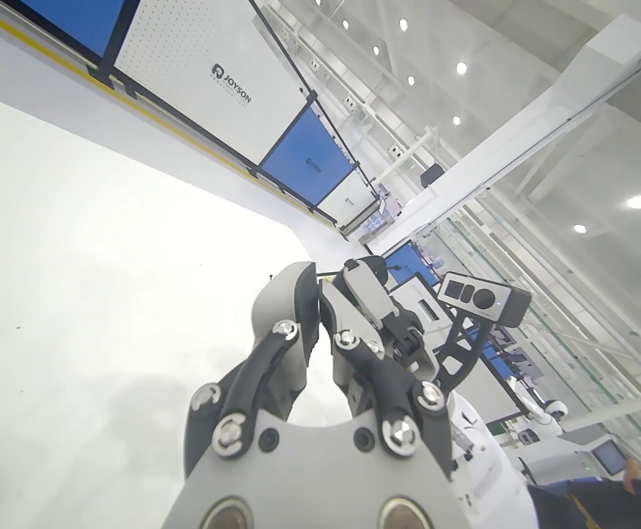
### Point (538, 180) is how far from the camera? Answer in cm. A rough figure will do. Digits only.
320

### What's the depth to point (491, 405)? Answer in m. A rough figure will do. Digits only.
0.94

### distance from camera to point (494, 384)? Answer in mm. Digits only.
949

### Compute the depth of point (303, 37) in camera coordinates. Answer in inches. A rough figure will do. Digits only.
184

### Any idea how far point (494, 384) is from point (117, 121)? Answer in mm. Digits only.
2405

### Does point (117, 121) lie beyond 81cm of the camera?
yes

